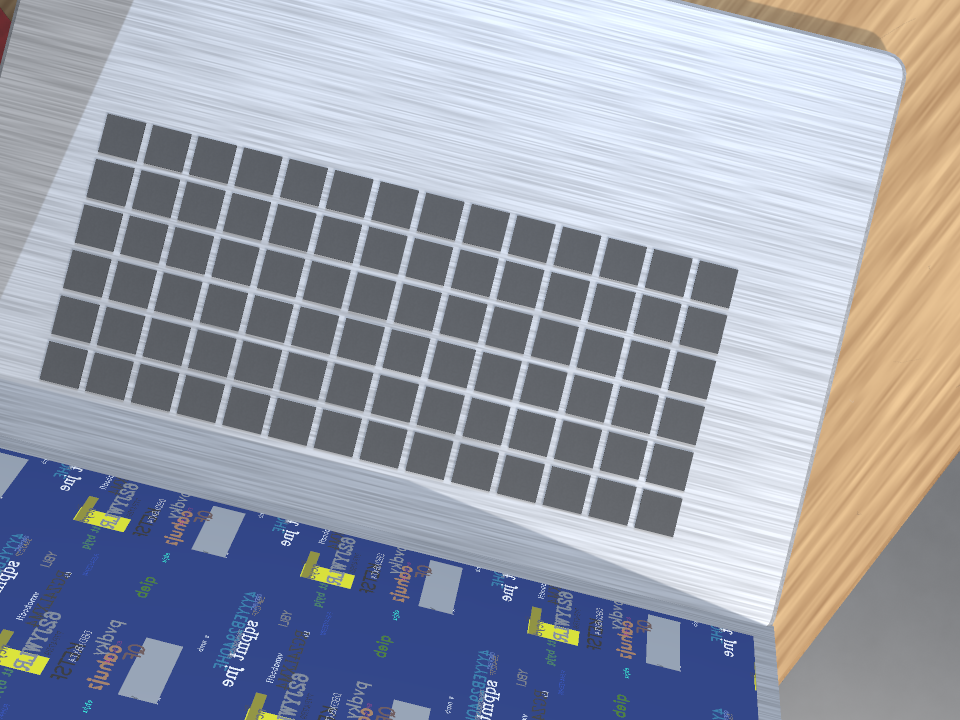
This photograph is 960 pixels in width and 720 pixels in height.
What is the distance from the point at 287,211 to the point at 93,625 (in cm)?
18.7

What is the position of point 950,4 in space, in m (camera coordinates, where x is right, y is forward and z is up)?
(0.195, 0.674, 0.148)

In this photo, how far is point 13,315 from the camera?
25.83 inches

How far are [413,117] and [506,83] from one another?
0.132 feet

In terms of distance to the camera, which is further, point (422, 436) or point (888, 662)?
point (888, 662)

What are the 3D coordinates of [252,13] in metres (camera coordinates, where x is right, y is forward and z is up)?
(-0.092, 0.660, 0.141)

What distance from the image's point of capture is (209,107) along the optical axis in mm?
659

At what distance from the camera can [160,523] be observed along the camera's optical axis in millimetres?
624

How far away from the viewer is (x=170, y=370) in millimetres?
655

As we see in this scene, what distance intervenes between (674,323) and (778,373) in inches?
1.84

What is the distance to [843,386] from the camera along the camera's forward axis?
66.9 cm

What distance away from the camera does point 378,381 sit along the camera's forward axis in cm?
65.5

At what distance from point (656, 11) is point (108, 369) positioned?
0.869 ft

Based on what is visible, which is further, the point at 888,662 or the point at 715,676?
the point at 888,662

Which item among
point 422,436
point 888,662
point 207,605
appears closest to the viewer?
point 207,605

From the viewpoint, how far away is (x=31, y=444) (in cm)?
65.4

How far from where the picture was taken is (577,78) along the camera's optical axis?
2.162 feet

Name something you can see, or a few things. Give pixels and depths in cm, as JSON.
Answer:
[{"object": "laptop", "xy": [416, 352], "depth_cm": 65.5}]
